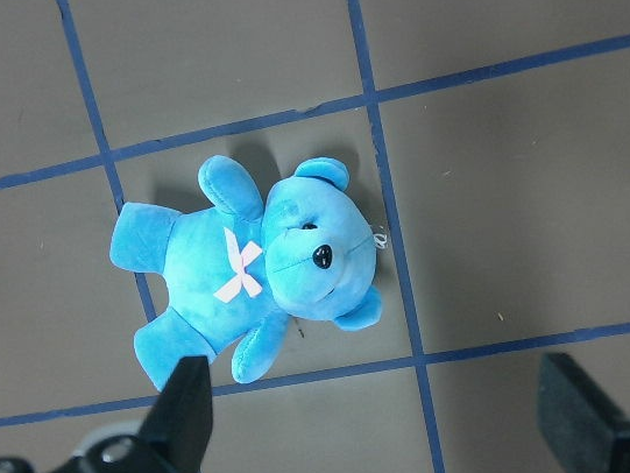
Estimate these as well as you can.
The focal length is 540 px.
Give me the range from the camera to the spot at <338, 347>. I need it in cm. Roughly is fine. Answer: Close to 48 centimetres.
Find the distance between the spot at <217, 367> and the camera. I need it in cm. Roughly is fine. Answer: Looks like 50 centimetres.
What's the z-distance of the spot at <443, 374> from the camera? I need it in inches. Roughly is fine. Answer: I'd estimate 19 inches.
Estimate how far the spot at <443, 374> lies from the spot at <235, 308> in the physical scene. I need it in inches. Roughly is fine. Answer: About 8 inches, straight-line.
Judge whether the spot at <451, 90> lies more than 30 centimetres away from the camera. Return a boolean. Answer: true
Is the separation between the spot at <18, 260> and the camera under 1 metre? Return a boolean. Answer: true
